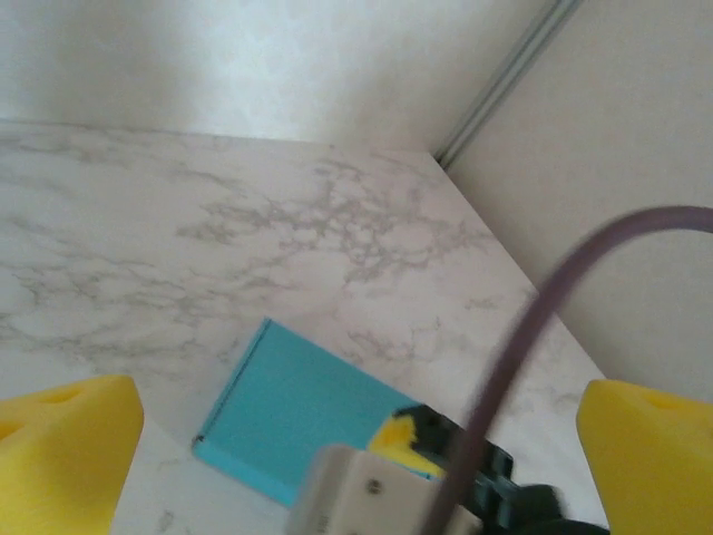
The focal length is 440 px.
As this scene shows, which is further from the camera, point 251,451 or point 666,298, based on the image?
point 666,298

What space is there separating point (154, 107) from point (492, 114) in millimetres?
600

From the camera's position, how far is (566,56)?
718 mm

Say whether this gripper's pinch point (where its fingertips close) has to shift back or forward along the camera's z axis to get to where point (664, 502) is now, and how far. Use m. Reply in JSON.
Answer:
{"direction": "back", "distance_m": 0.025}

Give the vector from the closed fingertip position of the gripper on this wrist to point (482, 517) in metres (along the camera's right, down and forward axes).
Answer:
(0.058, 0.087, 0.105)

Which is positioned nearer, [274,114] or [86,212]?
[86,212]

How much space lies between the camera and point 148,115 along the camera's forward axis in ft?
1.729

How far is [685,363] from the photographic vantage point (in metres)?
0.641

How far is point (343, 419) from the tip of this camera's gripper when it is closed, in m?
0.312

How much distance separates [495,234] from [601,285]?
8.34 inches

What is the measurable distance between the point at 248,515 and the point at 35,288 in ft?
0.837

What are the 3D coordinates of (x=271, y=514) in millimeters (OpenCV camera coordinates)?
(-65, 194, 337)

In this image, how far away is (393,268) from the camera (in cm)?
60.1

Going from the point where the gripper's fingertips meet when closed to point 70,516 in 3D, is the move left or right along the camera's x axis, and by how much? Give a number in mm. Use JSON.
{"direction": "left", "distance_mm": 50}

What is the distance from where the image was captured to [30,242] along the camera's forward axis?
38.3 cm

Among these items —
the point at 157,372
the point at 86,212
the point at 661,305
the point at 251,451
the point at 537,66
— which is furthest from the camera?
the point at 537,66

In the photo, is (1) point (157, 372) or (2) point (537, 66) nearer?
(1) point (157, 372)

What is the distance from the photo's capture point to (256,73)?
1.810ft

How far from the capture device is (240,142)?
614 mm

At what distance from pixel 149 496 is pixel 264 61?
48.2 centimetres

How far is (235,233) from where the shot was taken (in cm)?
50.3

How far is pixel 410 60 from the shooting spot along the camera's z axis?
0.661m

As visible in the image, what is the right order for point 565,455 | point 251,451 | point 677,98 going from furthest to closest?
1. point 677,98
2. point 565,455
3. point 251,451

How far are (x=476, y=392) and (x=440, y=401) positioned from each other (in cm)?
6.1

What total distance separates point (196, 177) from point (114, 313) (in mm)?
213

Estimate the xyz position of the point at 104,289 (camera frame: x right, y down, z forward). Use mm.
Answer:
(-225, 21, 388)

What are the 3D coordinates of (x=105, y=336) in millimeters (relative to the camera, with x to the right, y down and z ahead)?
(-210, 59, 363)
